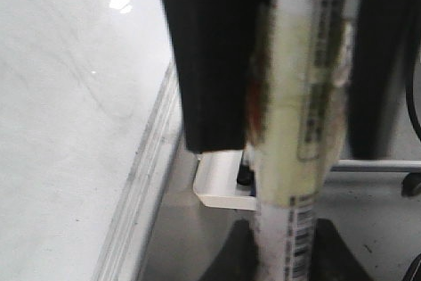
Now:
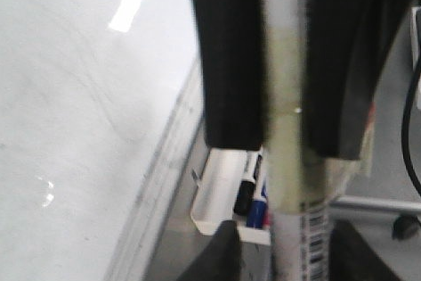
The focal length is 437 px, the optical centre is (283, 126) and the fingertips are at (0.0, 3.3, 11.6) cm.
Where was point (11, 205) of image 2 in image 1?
out of view
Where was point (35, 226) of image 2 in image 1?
[19, 212]
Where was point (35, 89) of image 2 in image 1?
[11, 71]
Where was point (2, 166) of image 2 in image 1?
out of view
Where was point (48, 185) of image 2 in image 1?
[31, 169]
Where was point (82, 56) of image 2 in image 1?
[61, 35]
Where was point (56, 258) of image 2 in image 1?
[45, 242]
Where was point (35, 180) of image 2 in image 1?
[16, 165]
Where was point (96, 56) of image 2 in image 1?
[77, 34]
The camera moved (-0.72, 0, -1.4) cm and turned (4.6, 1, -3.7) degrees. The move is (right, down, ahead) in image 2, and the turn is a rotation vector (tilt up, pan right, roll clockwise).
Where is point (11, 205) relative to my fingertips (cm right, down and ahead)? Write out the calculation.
Match in image 1: out of view, so can't triangulate
Depth ≈ 20.7 cm
Right of the camera ≈ -12.7 cm
Down from the camera ≈ 3.7 cm
Offset = (right, down, depth) - fingertips = (-12.7, 3.7, 20.7) - (0.0, 3.3, 11.6) = (-12.7, 0.4, 9.1) cm
Between the fingers? no
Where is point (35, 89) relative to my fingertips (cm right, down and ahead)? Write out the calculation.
Match in image 1: (11, 71)
Lens distortion: small
Without the rotation = (11, 71) rotated by (-4.6, -1, 3.7) degrees = (6, 88)
Shift in x = 6 - 35 = -29 px
Pixels from centre = 6 - 283 = -277 px
Depth = (focal length * move right - pixels from centre * move ahead) / shift = (437 * (-0.72) - (-277) * (-1.4)) / (-29) = (-314.64 - 387.8) / (-29) = -702.44 / (-29) = 24.2 cm
Right of the camera = (x - centre x) * depth / focal length = (35 - 283) * 24.2 / 437 = -13.7 cm
Down from the camera = (y - centre y) * depth / focal length = (89 - 126) * 24.2 / 437 = -2.0 cm
Offset = (right, down, depth) - fingertips = (-13.7, -2.0, 24.2) - (0.0, 3.3, 11.6) = (-13.7, -5.3, 12.6) cm
Between the fingers? no
